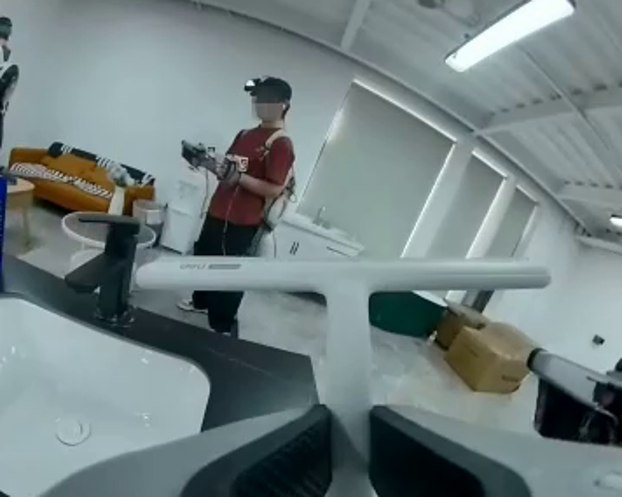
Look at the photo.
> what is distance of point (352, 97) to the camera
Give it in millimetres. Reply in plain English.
Relative to the camera, point (352, 97) sits at a depth of 3035 mm.
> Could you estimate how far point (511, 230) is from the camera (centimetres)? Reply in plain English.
Measured from the camera, point (511, 230) is 358.8 cm away.
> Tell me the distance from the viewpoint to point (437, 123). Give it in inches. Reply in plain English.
The z-distance from the camera to point (437, 123) is 123.6 in.
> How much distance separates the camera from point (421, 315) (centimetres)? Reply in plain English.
Point (421, 315) lies at roughly 291.0 cm from the camera.
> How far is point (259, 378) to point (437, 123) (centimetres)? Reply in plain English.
The estimated distance from point (437, 123) to point (259, 378) is 374.2 cm.
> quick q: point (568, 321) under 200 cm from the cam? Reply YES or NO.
NO
